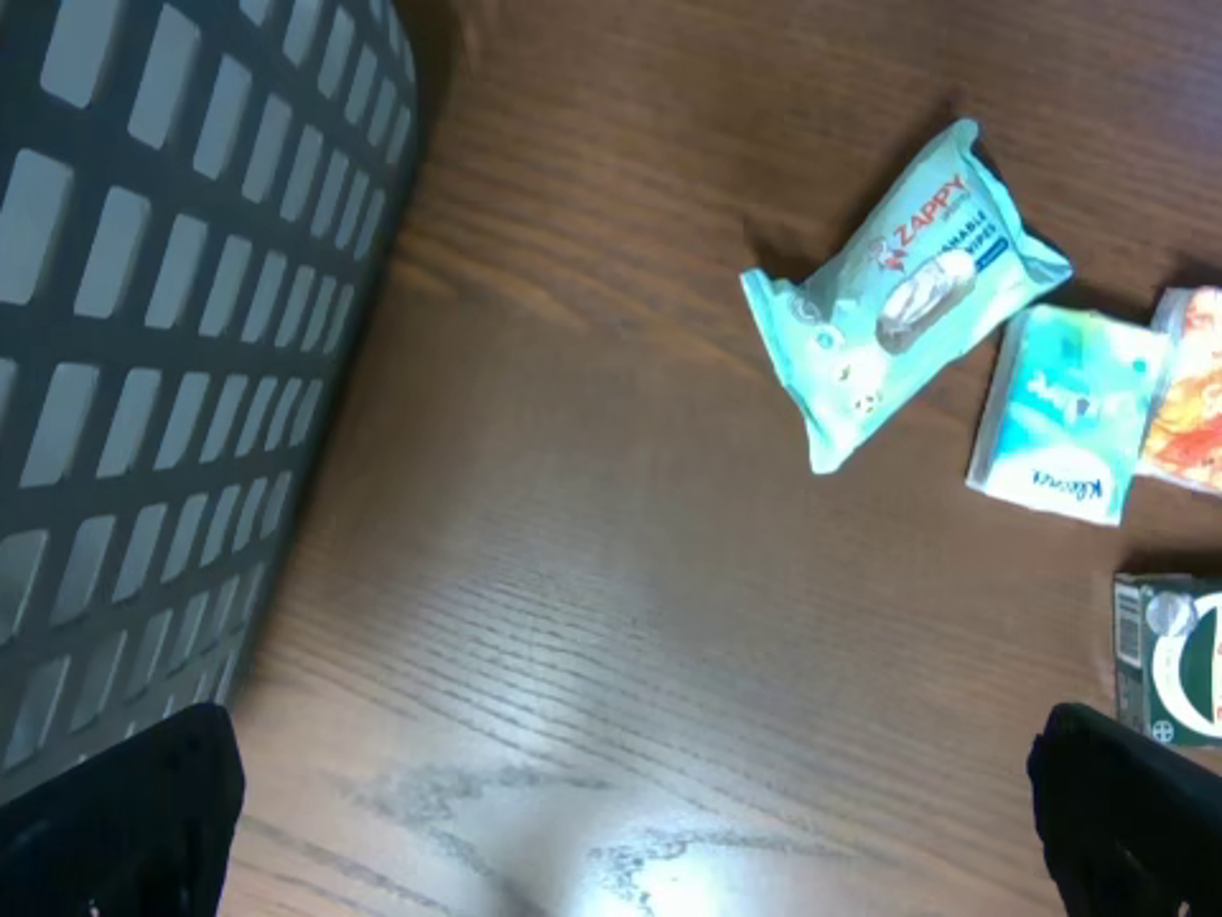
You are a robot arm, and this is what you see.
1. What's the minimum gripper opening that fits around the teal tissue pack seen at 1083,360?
5.5 cm.
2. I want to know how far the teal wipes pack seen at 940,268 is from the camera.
29.6 cm.
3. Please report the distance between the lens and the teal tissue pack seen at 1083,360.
30.2 cm.
